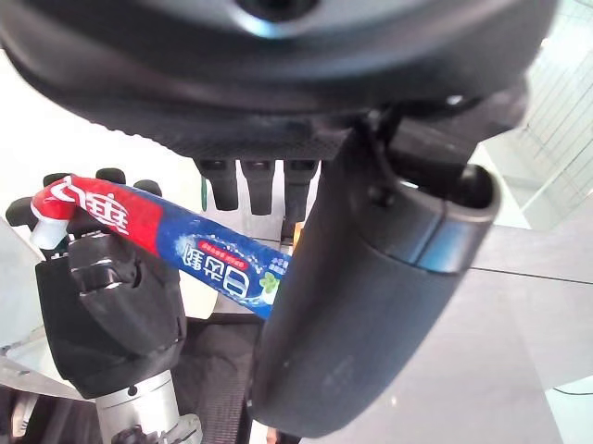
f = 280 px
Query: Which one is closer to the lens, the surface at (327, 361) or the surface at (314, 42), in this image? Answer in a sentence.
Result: Out of the surface at (327, 361) and the surface at (314, 42), closest to the camera is the surface at (314, 42).
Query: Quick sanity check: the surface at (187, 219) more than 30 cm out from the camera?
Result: No
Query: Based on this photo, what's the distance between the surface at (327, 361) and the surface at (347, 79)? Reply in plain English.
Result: Straight-line distance, the surface at (327, 361) to the surface at (347, 79): 6.9 cm.
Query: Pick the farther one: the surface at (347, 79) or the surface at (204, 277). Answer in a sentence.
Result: Of the surface at (347, 79) and the surface at (204, 277), the one with the larger depth is the surface at (204, 277).
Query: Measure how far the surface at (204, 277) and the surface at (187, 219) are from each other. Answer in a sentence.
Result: The surface at (204, 277) and the surface at (187, 219) are 3.4 cm apart.
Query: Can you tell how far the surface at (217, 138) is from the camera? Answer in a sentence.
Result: The distance from the camera to the surface at (217, 138) comes out to 6.4 cm.
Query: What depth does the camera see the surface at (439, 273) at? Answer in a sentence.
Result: The estimated depth of the surface at (439, 273) from the camera is 6.2 cm.
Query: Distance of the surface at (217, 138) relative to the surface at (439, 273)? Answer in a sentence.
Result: The actual distance between the surface at (439, 273) and the surface at (217, 138) is close to 5.9 cm.
